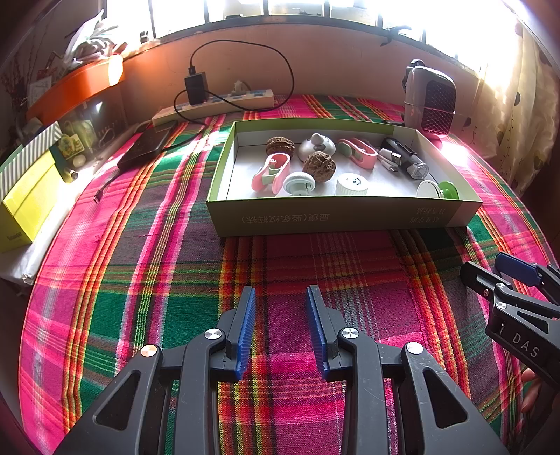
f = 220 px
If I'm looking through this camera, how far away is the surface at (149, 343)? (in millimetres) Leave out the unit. 107
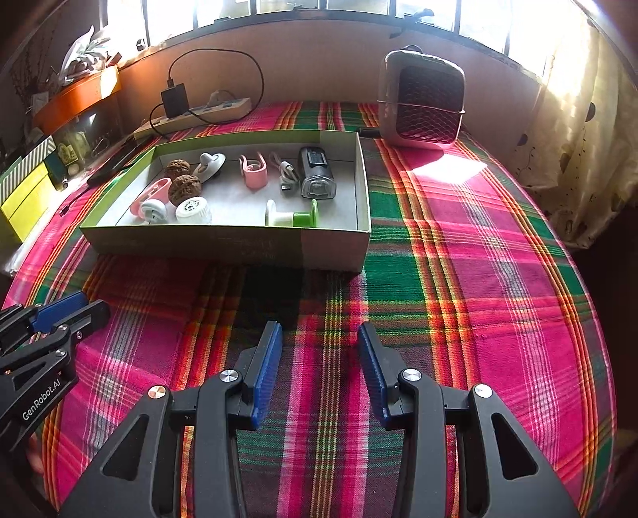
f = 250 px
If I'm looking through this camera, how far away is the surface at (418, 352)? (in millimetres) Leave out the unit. 120
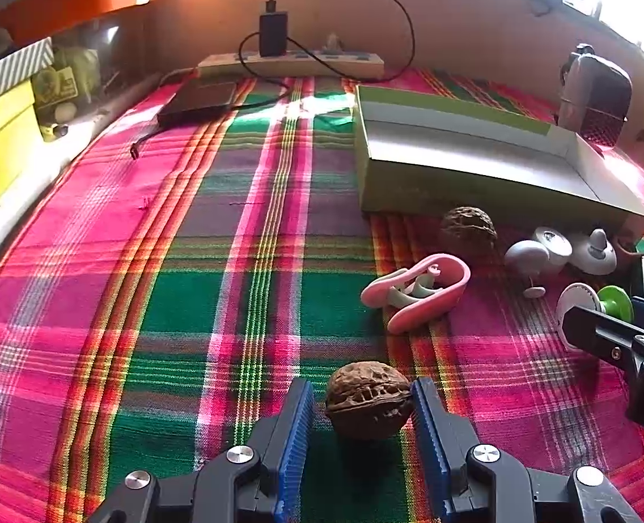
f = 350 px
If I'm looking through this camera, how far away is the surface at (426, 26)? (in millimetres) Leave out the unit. 472
